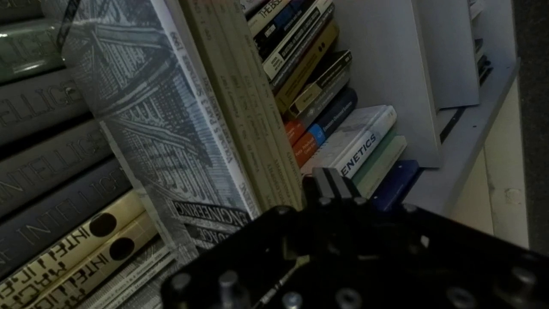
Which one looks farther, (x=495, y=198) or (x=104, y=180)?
(x=495, y=198)

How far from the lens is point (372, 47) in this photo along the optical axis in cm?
52.7

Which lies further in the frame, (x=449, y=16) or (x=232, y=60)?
(x=449, y=16)

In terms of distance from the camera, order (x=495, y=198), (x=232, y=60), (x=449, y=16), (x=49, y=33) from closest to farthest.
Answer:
1. (x=232, y=60)
2. (x=49, y=33)
3. (x=449, y=16)
4. (x=495, y=198)

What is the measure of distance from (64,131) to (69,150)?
0.02m

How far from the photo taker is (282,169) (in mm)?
206

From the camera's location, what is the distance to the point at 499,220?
1234mm

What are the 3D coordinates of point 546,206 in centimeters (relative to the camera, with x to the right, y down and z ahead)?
(110.7, 21.1, 117.7)

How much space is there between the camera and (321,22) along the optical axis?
0.51m

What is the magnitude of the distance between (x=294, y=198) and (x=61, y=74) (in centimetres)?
22.4

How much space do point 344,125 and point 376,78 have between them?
0.348ft

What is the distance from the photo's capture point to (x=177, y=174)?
0.20m

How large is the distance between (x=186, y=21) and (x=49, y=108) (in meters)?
0.17

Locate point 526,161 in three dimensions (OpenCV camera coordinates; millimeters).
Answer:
(1000, 29, 1144)

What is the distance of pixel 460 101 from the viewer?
0.78m

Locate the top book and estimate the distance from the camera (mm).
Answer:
[137,111], 197 mm

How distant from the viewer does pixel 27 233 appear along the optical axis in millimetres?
246

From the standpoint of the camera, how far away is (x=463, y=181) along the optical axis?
536 mm
